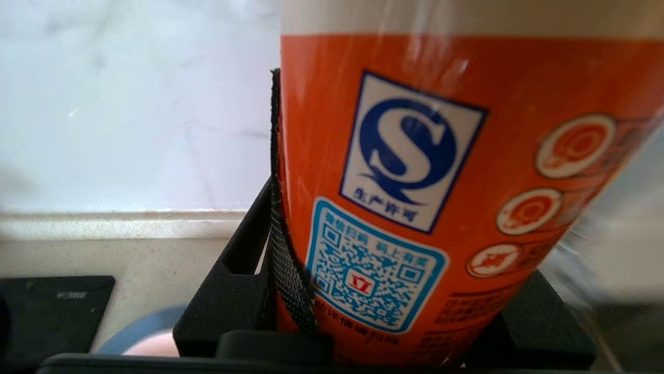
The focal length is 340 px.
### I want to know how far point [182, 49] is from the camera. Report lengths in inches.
That's 11.9 in.

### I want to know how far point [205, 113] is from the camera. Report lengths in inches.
That's 14.0 in.

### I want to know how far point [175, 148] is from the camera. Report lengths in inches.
That's 15.4 in.

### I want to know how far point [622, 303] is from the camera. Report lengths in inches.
That's 19.1 in.

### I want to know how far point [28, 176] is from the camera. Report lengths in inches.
That's 16.4 in.

